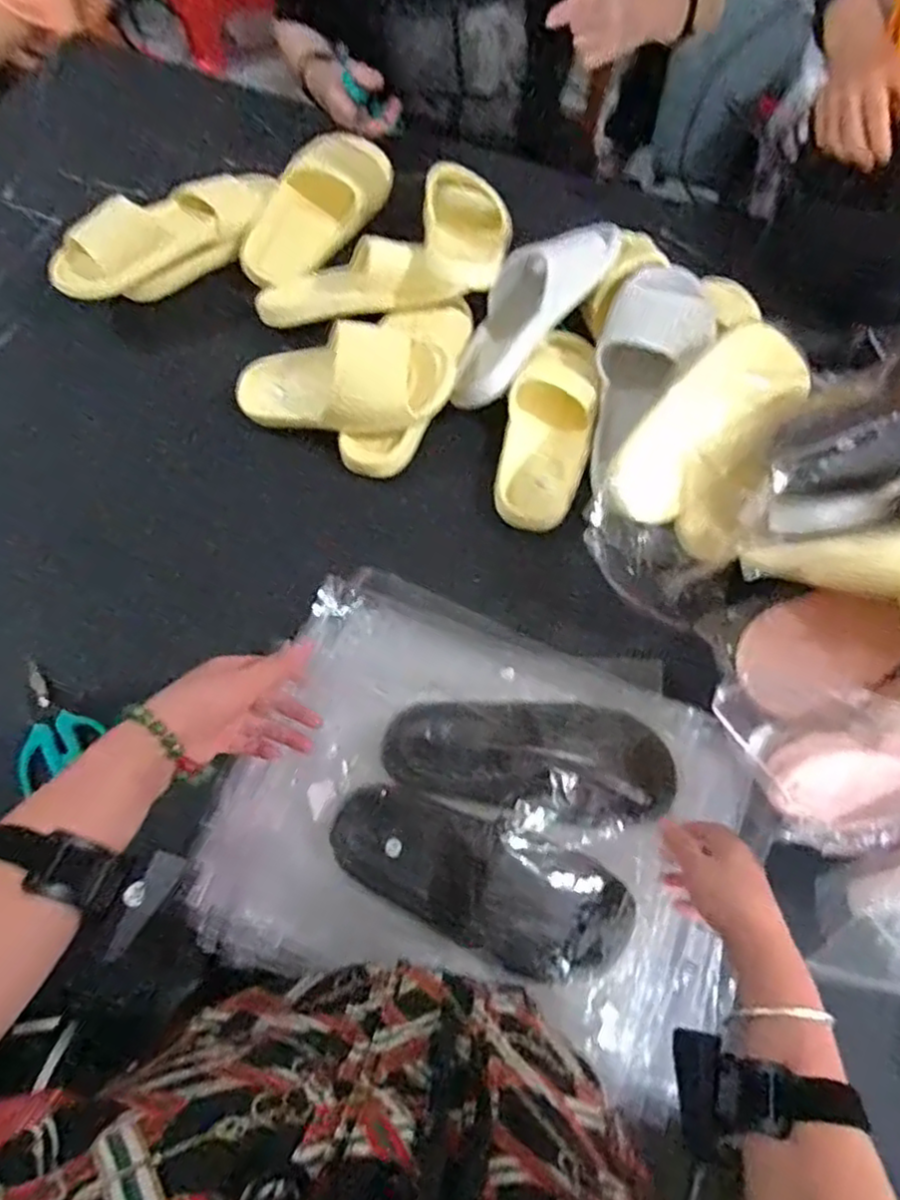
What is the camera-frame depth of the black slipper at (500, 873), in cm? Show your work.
Edges: (329, 830), (625, 947)
Real size across the view ≈ 26.5 cm
Apparent size = sqrt((625 - 329)^2 + (947 - 830)^2) = 318 px
Focal length ≈ 680 px
Distance from the camera = focal length * real size / apparent size = 680 * 26.5 / 318 = 56.7 cm
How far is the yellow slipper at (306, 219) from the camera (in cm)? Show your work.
Edges: (244, 274), (375, 144)
Real size across the view ≈ 22.5 cm
Apparent size = sqrt((375 - 244)^2 + (274 - 144)^2) = 185 px
Distance from the camera = focal length * real size / apparent size = 680 * 22.5 / 185 = 82.7 cm
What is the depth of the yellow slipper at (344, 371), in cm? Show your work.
Edges: (241, 372), (452, 388)
Real size across the view ≈ 22.4 cm
Apparent size = sqrt((452 - 241)^2 + (388 - 372)^2) = 212 px
Distance from the camera = focal length * real size / apparent size = 680 * 22.4 / 212 = 71.8 cm
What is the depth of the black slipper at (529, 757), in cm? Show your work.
Edges: (385, 731), (678, 781)
Real size across the view ≈ 25.8 cm
Apparent size = sqrt((678 - 385)^2 + (781 - 731)^2) = 297 px
Distance from the camera = focal length * real size / apparent size = 680 * 25.8 / 297 = 59.1 cm
